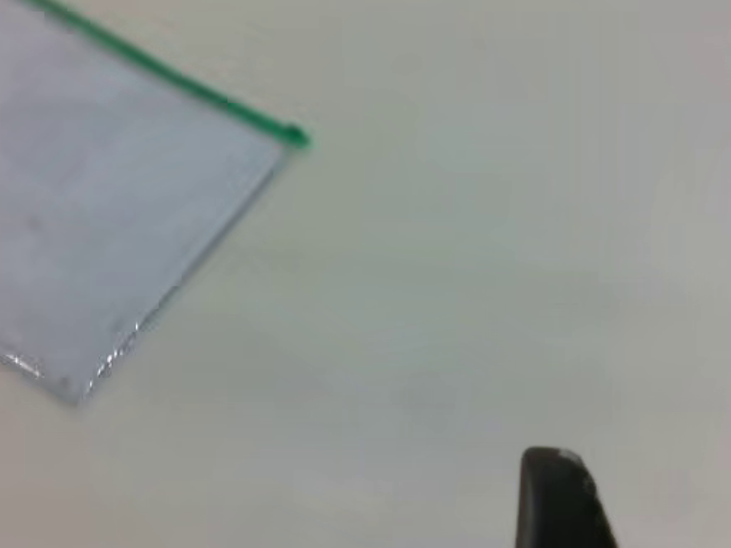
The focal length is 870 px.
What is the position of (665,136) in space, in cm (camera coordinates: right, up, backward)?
(21.1, 9.7, -61.8)

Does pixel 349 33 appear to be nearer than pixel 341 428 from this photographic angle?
No

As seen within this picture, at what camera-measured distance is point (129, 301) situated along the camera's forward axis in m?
0.524

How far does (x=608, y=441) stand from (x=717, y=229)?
0.175m

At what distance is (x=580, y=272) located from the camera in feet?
1.827

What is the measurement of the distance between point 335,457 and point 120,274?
6.84 inches

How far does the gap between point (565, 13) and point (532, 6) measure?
1.01 inches

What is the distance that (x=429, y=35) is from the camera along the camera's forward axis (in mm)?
654

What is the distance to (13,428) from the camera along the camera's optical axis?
0.481 metres

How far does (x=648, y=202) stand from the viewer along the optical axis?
588 mm

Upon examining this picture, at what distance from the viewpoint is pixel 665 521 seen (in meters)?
0.480

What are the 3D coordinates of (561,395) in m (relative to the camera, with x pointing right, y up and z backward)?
(0.115, -0.072, -0.514)

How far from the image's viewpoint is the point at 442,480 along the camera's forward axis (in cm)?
48.3

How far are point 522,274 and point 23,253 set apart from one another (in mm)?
310

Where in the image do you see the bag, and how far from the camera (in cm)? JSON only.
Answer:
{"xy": [63, 191], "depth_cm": 56.0}

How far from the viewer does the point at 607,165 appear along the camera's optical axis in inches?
23.67

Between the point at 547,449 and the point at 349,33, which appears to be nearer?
the point at 547,449

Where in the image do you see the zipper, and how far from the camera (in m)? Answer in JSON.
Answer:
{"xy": [136, 57], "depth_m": 0.621}

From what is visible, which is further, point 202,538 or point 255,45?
point 255,45
